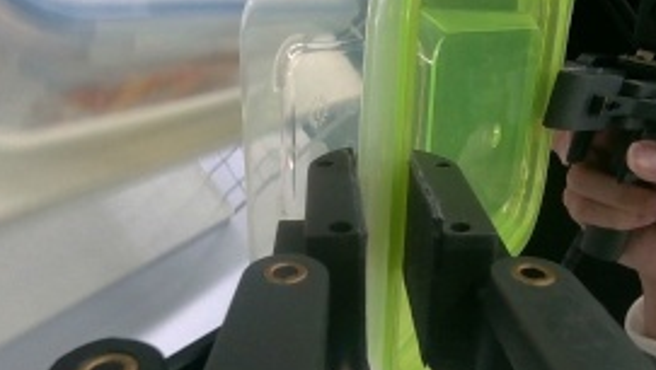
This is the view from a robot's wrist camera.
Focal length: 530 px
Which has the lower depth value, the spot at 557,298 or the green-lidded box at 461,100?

The spot at 557,298.

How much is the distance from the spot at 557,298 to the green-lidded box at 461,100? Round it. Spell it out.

Fourteen centimetres.

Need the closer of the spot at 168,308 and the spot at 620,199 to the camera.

The spot at 620,199.

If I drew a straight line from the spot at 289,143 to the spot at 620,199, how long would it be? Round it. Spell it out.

Twenty-two centimetres.

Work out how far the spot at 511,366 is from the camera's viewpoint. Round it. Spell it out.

Seven centimetres.

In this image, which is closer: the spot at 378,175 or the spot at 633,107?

The spot at 378,175.

